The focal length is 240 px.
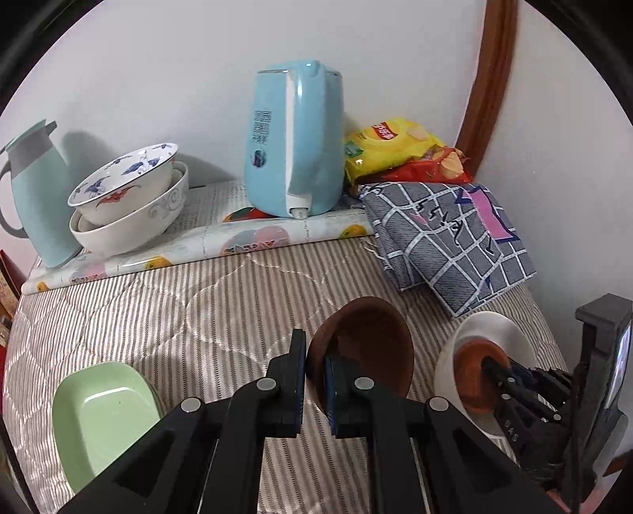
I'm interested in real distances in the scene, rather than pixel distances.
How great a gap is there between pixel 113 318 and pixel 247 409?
0.861ft

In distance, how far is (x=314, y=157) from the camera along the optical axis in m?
0.210

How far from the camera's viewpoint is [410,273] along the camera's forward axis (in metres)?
0.265

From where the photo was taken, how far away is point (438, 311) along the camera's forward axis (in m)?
0.258

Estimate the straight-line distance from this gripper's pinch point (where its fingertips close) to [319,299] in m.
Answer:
0.128

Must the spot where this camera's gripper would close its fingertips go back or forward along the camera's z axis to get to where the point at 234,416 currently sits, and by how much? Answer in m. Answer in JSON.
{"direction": "back", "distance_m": 0.072}

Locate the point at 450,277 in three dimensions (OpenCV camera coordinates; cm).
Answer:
(13.9, 0.3, 21.9)

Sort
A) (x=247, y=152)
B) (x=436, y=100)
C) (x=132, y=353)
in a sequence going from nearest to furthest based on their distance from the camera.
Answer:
(x=132, y=353), (x=247, y=152), (x=436, y=100)

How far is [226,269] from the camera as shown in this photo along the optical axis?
27.2 centimetres

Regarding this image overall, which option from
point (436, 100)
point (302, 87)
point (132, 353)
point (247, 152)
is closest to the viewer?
point (302, 87)

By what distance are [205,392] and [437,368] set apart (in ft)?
0.677

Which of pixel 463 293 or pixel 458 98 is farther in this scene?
pixel 458 98

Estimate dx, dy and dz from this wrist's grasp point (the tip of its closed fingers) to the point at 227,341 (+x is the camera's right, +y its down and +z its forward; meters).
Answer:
(-0.082, 0.030, 0.088)

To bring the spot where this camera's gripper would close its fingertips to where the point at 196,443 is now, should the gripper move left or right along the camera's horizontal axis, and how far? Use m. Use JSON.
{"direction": "left", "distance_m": 0.032}

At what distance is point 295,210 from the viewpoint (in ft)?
0.983

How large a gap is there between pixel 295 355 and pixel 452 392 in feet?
0.444

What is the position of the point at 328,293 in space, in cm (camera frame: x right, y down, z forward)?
(1.7, 2.0, 26.3)

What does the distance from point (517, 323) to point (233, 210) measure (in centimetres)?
45.5

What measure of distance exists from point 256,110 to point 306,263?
0.659 ft

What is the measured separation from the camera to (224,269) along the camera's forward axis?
27.2cm

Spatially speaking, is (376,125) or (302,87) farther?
(376,125)

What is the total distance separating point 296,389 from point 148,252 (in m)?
0.274

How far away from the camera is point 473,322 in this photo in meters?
0.187

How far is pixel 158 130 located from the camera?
28.9 cm

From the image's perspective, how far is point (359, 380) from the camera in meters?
0.076

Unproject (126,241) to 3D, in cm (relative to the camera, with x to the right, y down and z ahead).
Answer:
(-22.0, -3.9, 22.4)

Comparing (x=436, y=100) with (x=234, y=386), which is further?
(x=436, y=100)
